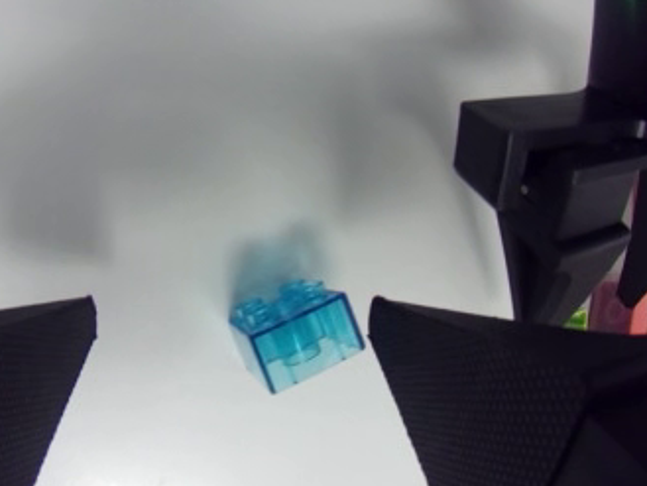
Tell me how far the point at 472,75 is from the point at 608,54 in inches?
3.59

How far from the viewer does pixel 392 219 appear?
0.569 feet

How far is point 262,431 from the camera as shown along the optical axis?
0.498 ft

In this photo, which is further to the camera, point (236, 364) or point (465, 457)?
point (236, 364)

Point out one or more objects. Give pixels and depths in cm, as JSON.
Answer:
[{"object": "blue brick", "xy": [297, 335], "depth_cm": 12.7}]

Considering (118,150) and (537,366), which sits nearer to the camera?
(537,366)

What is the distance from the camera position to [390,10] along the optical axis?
17.9cm

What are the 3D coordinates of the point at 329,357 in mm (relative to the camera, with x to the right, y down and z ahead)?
(2, 34, 131)

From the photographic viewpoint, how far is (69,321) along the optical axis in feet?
0.277

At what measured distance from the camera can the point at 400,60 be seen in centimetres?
17.9

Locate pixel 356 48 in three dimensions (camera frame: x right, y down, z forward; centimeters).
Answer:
(1.6, -7.9, 17.1)

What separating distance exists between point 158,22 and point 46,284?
0.102 meters

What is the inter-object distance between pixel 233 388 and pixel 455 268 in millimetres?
102

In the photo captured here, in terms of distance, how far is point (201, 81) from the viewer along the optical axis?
14.6cm

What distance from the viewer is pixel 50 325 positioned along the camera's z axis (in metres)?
0.074

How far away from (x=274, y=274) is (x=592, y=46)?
0.135 meters

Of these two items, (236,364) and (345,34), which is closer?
(236,364)

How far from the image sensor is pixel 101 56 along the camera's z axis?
0.132 meters
